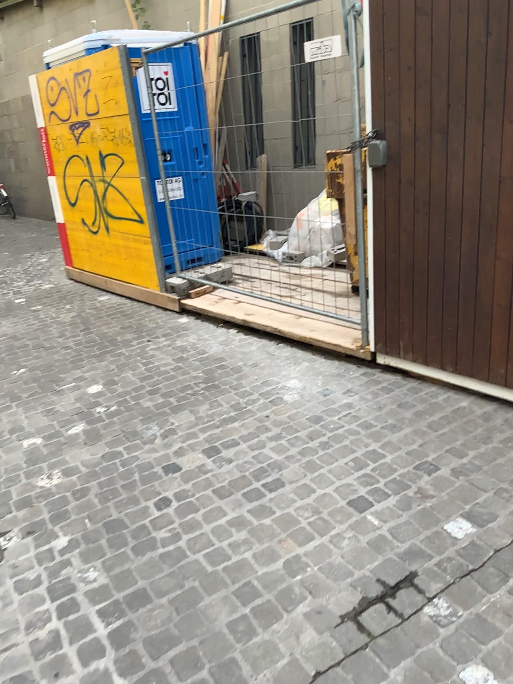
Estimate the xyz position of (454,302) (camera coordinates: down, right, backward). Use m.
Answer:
(-0.17, 1.03, -2.96)

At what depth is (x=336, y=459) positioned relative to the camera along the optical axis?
2625mm

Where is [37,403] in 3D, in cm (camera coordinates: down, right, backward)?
(43, -135, -352)

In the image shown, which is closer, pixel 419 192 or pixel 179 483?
pixel 179 483

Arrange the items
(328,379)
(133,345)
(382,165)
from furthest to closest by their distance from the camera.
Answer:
(133,345) → (328,379) → (382,165)

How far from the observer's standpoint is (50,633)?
1.87m

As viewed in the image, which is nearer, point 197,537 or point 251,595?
point 251,595

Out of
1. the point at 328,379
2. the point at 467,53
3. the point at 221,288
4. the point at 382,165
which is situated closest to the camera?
the point at 467,53

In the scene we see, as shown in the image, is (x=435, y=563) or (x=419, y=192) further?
(x=419, y=192)

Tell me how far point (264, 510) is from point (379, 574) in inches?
21.8

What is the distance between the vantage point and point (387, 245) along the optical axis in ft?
10.4

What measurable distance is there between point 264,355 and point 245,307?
69 cm

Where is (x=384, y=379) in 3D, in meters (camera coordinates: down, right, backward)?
(0.26, 0.76, -3.33)

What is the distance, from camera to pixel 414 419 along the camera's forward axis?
2.88 metres

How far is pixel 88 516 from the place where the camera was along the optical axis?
242 cm

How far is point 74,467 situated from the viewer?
279 centimetres

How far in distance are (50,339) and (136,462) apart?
7.21 ft

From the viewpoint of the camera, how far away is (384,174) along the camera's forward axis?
3.02m

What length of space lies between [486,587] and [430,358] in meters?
1.51

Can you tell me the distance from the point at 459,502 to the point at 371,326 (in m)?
1.40

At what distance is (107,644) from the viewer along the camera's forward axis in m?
1.81

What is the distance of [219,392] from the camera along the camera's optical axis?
3420 mm

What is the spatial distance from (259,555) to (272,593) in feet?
0.62
